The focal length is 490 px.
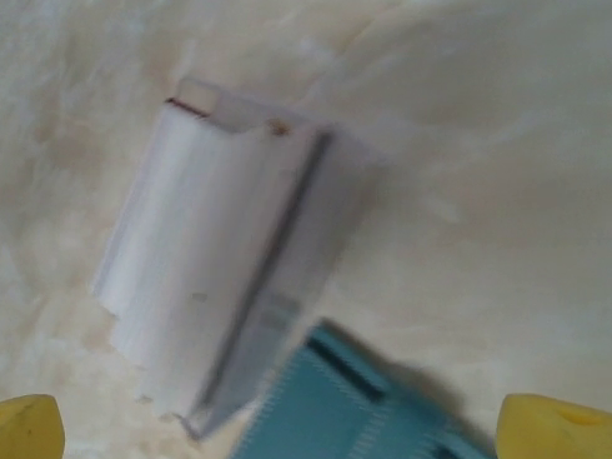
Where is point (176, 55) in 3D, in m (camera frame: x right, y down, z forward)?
(-0.075, -0.101, 0.281)

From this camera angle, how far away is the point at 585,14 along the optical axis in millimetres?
162

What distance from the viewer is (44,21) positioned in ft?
1.28

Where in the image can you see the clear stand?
(215, 253)

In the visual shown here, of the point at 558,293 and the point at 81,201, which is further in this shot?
the point at 81,201

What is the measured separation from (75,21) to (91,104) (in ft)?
0.27

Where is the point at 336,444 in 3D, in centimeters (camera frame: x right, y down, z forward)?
(1.1, 7.5, 17.2)

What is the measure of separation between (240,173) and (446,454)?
107 millimetres

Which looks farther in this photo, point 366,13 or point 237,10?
point 237,10

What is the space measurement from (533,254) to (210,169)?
0.347 ft

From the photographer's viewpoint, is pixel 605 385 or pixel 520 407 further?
pixel 605 385

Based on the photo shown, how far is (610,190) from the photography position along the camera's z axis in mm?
151

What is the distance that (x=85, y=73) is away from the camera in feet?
1.11

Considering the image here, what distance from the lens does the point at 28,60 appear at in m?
0.40

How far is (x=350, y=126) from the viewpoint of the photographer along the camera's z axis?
206mm

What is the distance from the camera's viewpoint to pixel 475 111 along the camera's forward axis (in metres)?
0.18

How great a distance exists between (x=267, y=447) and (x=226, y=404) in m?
0.05

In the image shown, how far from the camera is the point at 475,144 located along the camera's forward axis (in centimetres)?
17.6
